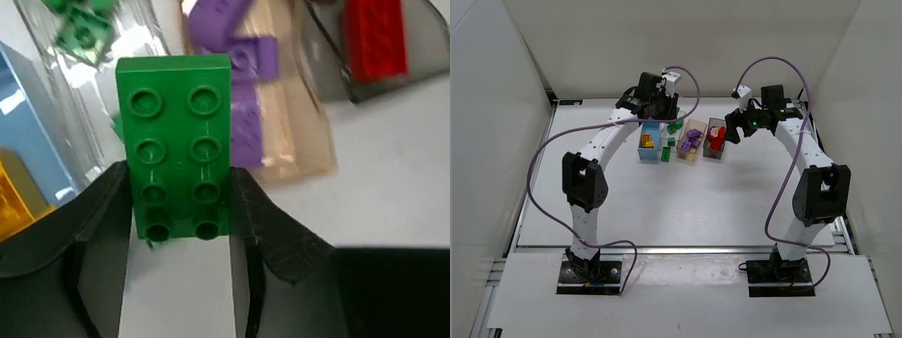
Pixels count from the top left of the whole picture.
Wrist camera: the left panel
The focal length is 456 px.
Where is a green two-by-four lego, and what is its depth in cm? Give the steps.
Position in the image: (175, 138)
Edge pixels: (125, 150), (230, 150)
Size in pixels = 230 - 125 = 105 px
Real size ≈ 3.1 cm
Depth = focal length × real size / size in pixels = 456 × 3.1 / 105 = 13.5 cm
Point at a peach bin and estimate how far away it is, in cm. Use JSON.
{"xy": [298, 144], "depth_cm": 35.3}
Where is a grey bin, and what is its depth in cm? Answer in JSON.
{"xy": [420, 16], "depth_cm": 31.5}
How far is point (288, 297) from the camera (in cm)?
5.0
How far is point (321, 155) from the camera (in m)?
0.35
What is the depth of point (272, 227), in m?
0.09
